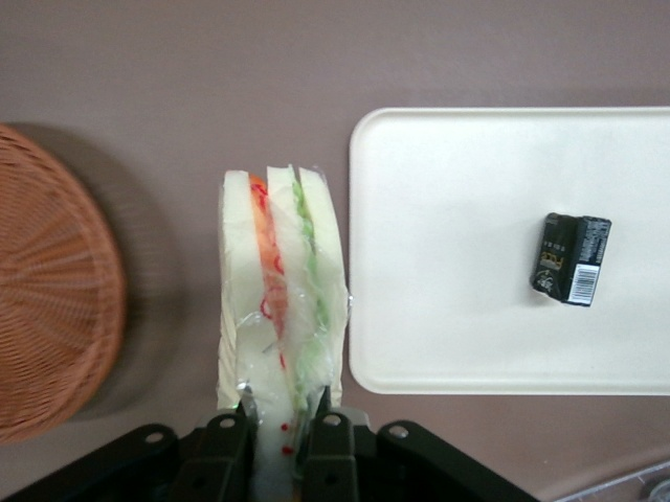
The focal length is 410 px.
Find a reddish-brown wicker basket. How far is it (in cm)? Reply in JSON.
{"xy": [61, 272], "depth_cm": 37.7}
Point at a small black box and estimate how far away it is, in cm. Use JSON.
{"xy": [566, 272], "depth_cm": 33.1}
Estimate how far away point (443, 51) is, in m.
0.350
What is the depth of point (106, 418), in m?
0.416
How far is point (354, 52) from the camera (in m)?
0.352
